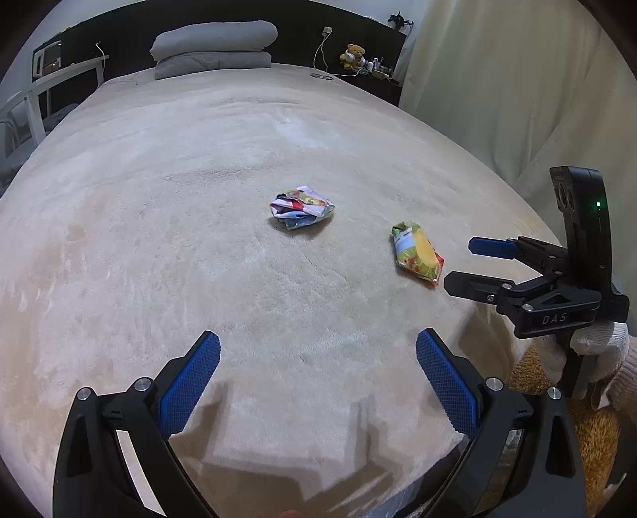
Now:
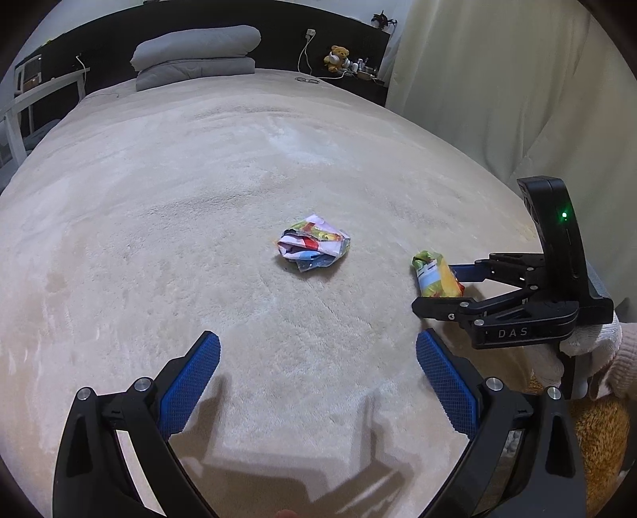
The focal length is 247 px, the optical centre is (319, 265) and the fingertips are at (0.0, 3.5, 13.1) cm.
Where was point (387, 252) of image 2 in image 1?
[369, 221]
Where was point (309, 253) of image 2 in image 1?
[295, 213]
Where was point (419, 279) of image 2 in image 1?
[395, 245]
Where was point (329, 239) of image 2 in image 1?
[314, 203]
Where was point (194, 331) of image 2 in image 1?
[192, 272]
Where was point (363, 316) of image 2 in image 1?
[339, 270]
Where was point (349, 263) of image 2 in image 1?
[332, 227]
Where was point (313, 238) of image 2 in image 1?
[300, 201]
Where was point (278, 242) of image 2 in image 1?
[271, 204]
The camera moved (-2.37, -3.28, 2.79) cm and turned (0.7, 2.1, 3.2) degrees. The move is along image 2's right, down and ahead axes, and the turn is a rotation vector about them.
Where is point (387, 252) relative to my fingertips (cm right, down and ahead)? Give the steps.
Match in image 1: (369, 221)
Lens distortion: small
Corrected for the turn = (369, 221) rotated by (-0.7, -2.1, -3.2) degrees = (357, 222)
Disparity in x = 357 − 387 = -30 px
Pixels from centre = 357 − 319 = 38 px
Depth = (focal length × move right − pixels from centre × move ahead) / disparity = (247 × (-2.37) − 38 × 2.79) / (-30) = (-585.39 − 106.02) / (-30) = -691.41 / (-30) = 23.0 cm
Right of the camera ≈ 6.5 cm
Down from the camera ≈ -1.3 cm
Offset = (right, down, depth) − fingertips = (6.5, -1.3, 23.0) − (0.0, 3.5, 13.1) = (6.5, -4.8, 9.9) cm
Between the fingers? no
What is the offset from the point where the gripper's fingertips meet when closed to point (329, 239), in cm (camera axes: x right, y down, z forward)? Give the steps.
Match in image 1: (314, 203)
Lens distortion: small
Corrected for the turn = (314, 203) rotated by (-0.7, -2.1, -3.2) degrees = (302, 207)
Disparity in y = 207 − 239 = -32 px
Pixels from centre = 207 − 265 = -58 px
Depth = (focal length × move down − pixels from centre × move ahead) / disparity = (247 × (-3.28) − (-58) × 2.79) / (-32) = (-810.16 − (-161.82)) / (-32) = -648.34 / (-32) = 20.3 cm
Right of the camera = (x − centre x) × depth / focal length = (329 − 319) × 20.3 / 247 = 0.8 cm
Down from the camera = (y − centre y) × depth / focal length = (239 − 265) × 20.3 / 247 = -2.1 cm
Offset = (right, down, depth) − fingertips = (0.8, -2.1, 20.3) − (0.0, 3.5, 13.1) = (0.8, -5.6, 7.2) cm
Between the fingers? no
